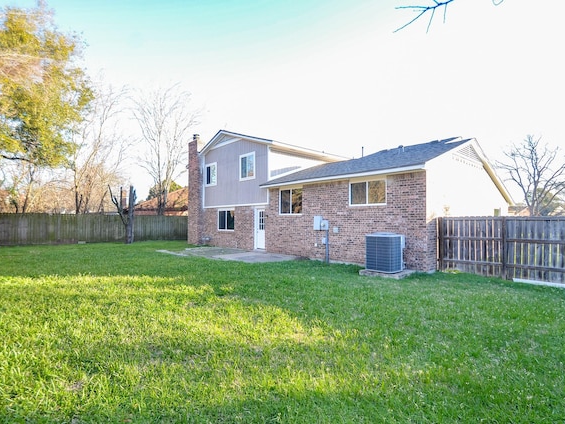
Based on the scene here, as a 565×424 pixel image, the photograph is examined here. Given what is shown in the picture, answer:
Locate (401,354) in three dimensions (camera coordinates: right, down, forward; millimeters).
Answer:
(1222, 1462, 3315)

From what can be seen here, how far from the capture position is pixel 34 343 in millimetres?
3469

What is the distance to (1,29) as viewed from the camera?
12330mm

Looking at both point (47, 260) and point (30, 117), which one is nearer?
point (47, 260)

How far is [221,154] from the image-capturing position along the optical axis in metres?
16.5

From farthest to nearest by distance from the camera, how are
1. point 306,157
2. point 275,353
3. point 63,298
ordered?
point 306,157 > point 63,298 > point 275,353

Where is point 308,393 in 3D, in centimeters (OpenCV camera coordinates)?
(21, 144, 256)

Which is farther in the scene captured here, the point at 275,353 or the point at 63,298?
the point at 63,298

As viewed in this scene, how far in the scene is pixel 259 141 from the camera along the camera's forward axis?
13809 mm

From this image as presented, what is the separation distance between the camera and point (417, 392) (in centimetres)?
260

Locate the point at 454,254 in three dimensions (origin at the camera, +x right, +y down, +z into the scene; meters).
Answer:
(4.63, 1.14, 8.69)

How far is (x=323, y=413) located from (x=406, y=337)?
1856mm

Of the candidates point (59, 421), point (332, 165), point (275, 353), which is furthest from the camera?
point (332, 165)

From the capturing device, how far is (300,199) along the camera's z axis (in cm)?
1208

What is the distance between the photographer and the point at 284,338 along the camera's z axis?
12.2 ft

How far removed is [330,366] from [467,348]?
160cm

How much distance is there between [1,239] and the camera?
15782mm

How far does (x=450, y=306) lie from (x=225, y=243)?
12.1 meters

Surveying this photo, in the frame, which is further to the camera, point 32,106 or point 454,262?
point 32,106

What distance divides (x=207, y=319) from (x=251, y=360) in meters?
1.39

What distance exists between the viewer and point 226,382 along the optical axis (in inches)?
107

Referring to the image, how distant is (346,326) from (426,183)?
5.70m

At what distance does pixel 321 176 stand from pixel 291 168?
12.7 ft
